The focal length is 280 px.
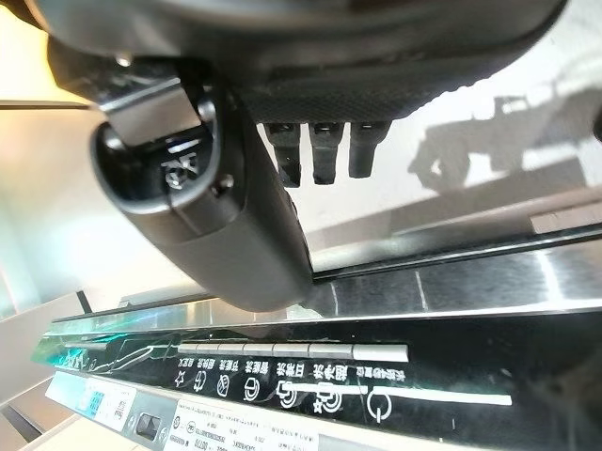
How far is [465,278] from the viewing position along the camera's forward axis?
4.38 inches

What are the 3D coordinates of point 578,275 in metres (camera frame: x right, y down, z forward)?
(0.090, 0.014, 0.092)

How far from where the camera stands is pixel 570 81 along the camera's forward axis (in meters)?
0.126

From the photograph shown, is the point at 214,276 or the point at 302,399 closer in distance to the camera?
the point at 214,276

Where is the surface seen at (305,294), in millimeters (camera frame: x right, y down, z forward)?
(1, 20, 96)

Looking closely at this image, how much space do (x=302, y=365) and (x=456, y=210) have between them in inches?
4.67

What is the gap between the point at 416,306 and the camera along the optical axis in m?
0.115

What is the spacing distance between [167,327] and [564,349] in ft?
0.692

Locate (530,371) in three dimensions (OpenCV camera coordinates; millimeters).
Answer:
(69, 41, 85)

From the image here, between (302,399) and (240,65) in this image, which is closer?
(240,65)

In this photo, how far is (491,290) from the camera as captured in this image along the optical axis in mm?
105

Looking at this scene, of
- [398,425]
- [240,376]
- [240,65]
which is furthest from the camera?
[240,376]

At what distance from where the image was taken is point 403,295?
120 millimetres

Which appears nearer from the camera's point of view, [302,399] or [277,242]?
[277,242]

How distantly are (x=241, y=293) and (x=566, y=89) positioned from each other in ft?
0.545

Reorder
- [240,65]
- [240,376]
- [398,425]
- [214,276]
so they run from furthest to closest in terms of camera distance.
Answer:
[240,376]
[398,425]
[214,276]
[240,65]

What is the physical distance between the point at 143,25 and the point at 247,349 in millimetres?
142

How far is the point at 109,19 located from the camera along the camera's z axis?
0.040 meters

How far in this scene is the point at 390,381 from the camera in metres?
0.105

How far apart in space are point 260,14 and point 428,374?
0.364 ft

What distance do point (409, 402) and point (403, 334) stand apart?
0.077 feet

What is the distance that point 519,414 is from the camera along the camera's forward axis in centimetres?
8.2

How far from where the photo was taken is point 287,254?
74 millimetres
